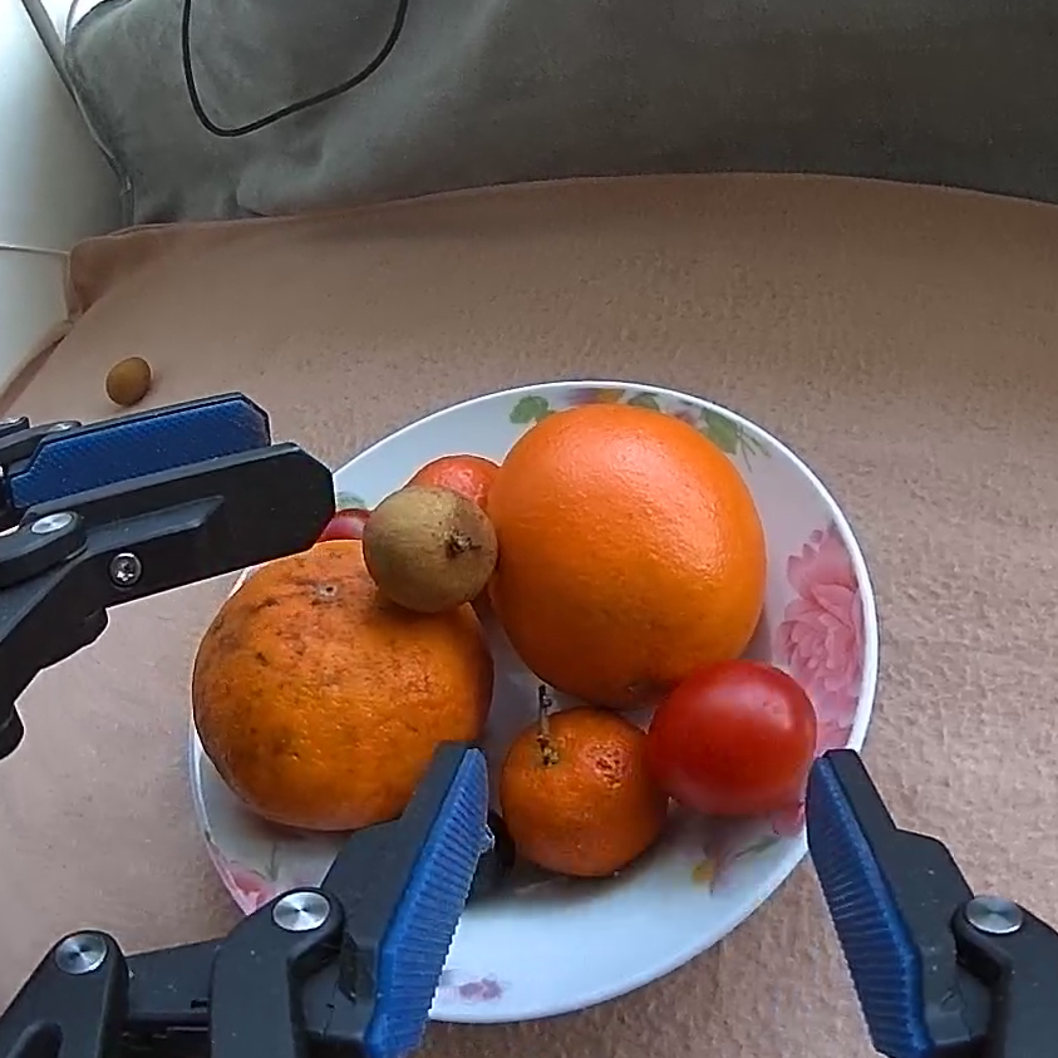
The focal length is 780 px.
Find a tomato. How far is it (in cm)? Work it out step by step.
Position in the image: (733, 736)
Endpoints: (648, 737), (815, 737)
Span in pixels = 815 - 648 = 167 px
Physical span ~ 3.3 cm
Distance from the camera = focal length * physical span / span in pixels = 780 * 3.3 / 167 = 15.4 cm
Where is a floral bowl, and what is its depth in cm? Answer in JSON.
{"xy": [545, 945], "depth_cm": 14.5}
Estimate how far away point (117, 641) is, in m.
0.251
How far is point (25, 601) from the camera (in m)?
0.079
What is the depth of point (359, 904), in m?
0.078
